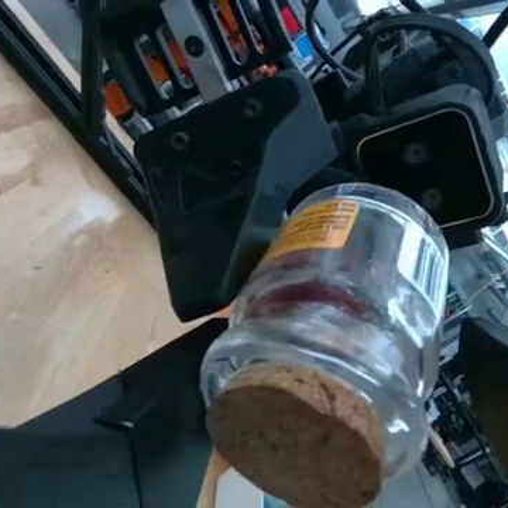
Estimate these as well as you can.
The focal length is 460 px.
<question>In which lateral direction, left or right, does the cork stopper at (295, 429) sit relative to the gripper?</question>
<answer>Left, I think.</answer>
